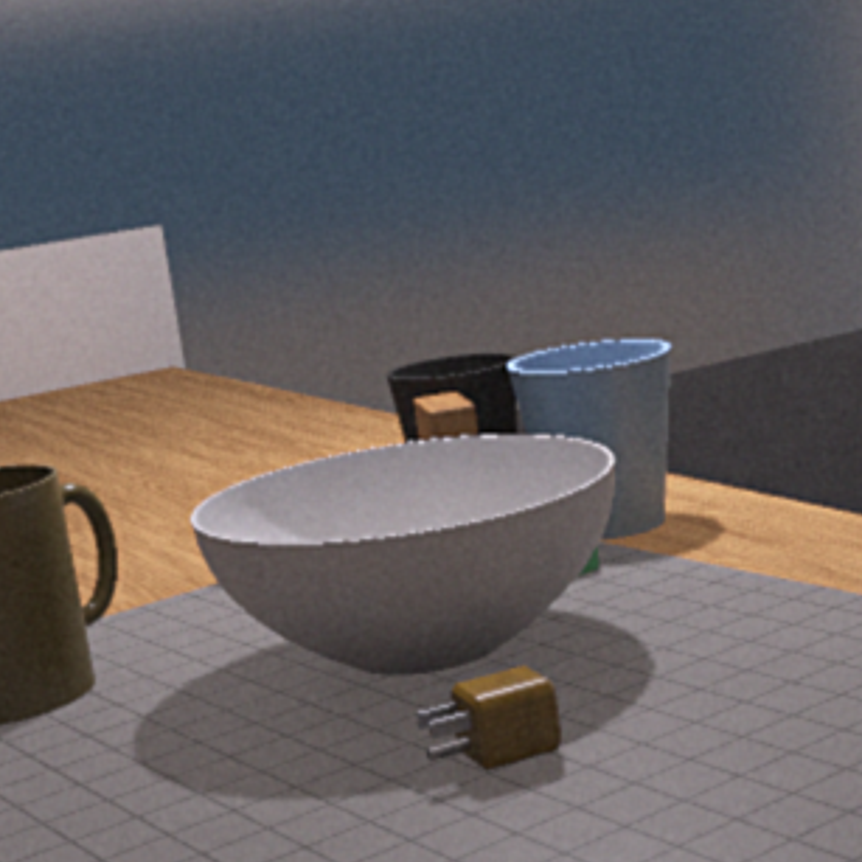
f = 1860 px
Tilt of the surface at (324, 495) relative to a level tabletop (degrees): 74 deg
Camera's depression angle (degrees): 11 deg
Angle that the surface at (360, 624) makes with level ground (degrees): 52 deg
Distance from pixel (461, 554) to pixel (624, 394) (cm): 24.5 centimeters
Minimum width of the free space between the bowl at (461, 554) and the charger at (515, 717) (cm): 5.1 centimeters
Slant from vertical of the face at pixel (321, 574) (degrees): 12 deg
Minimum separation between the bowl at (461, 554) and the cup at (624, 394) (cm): 6.9 centimeters
